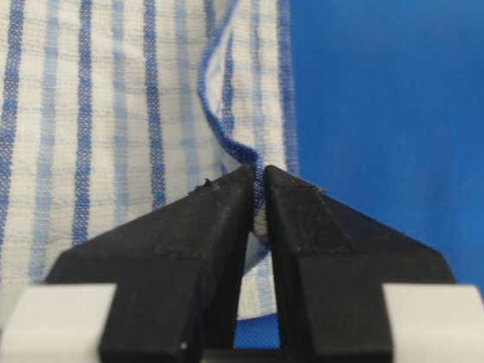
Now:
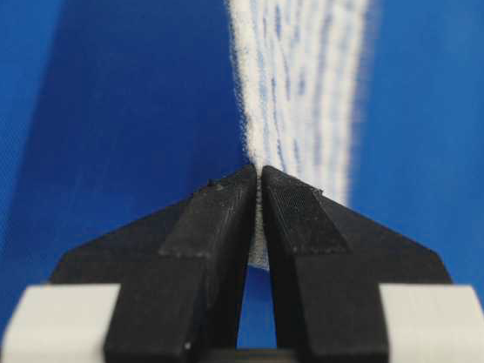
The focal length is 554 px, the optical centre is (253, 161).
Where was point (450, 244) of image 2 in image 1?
hidden
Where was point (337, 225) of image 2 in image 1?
on the gripper
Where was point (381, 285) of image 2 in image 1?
on the gripper
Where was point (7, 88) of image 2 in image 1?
out of view
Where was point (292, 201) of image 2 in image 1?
on the gripper
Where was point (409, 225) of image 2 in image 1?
hidden
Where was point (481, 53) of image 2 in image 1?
out of view
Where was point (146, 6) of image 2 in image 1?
out of view
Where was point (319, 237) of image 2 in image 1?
on the gripper
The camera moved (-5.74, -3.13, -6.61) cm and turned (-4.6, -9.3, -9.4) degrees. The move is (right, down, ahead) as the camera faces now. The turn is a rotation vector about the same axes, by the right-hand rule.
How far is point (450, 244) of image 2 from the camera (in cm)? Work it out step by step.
In image 1: hidden, so can't triangulate
Estimated depth ≈ 29.2 cm
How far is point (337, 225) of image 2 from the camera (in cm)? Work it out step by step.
In image 1: it moves with the camera, so can't triangulate
Estimated depth ≈ 10.8 cm
